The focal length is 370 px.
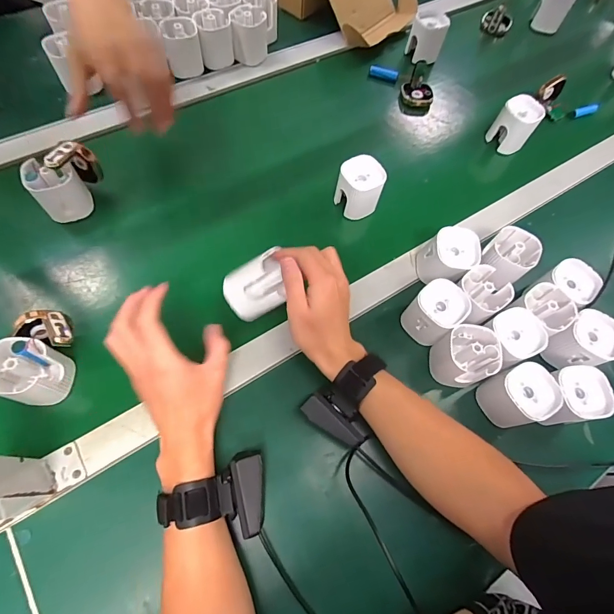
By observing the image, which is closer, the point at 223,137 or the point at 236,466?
the point at 236,466

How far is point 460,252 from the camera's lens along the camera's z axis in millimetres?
459

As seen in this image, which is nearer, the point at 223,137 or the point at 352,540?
the point at 352,540

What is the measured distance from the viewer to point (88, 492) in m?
0.371

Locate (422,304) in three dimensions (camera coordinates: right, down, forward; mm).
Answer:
(129, -2, 417)

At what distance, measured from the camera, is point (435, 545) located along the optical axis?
0.407 metres

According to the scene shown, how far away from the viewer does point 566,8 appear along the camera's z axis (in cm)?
74.8

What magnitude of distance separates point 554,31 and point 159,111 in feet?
2.771

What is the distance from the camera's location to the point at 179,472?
0.327 m

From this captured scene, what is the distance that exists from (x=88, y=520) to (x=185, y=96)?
61.6 cm

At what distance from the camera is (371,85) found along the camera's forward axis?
27.08 inches

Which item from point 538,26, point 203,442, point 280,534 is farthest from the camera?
point 538,26

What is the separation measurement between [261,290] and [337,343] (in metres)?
0.099

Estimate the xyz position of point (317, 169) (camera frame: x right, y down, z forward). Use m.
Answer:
(0.017, -0.237, 0.646)

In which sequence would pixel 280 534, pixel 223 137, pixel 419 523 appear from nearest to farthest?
1. pixel 280 534
2. pixel 419 523
3. pixel 223 137

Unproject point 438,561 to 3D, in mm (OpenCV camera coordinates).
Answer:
(139, 269, 396)

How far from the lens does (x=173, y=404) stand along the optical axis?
1.088 ft

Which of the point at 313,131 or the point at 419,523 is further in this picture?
the point at 313,131

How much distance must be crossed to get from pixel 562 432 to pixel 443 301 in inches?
7.89

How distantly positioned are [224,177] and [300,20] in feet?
1.168

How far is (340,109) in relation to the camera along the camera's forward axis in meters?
0.652

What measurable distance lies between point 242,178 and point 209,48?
0.208 metres

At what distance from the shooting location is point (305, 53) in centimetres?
68.8
